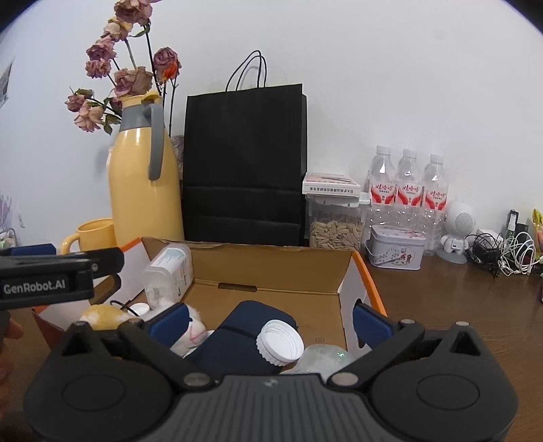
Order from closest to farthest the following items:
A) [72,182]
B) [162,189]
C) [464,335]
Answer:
[464,335] → [162,189] → [72,182]

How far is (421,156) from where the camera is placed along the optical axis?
0.472 metres

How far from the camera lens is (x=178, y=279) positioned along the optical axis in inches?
12.17

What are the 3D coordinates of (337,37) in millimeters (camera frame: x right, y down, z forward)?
(150, -473, 417)

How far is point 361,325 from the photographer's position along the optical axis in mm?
118

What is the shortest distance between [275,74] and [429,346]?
23.37 inches

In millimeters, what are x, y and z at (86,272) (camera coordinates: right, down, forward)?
(-103, 15, 112)

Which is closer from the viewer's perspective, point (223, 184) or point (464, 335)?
point (464, 335)

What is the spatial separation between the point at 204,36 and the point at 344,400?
29.16 inches

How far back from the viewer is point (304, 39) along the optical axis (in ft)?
1.427

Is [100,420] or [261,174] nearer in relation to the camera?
[100,420]

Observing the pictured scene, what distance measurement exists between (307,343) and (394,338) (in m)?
0.205

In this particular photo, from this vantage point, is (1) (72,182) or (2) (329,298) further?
(1) (72,182)

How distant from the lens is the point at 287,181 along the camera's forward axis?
0.451 m

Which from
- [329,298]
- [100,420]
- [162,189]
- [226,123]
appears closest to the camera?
[100,420]

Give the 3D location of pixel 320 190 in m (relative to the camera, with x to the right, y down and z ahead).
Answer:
(0.079, -0.089, 0.401)

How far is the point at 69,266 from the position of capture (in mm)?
104

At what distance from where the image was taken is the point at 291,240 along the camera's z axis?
0.483 metres

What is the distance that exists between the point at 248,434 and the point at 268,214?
45.3cm

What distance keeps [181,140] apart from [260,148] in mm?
186

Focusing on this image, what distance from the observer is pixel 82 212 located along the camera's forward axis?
76.1 cm

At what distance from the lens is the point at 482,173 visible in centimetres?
43.7

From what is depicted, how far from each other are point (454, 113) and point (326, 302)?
20.67 inches
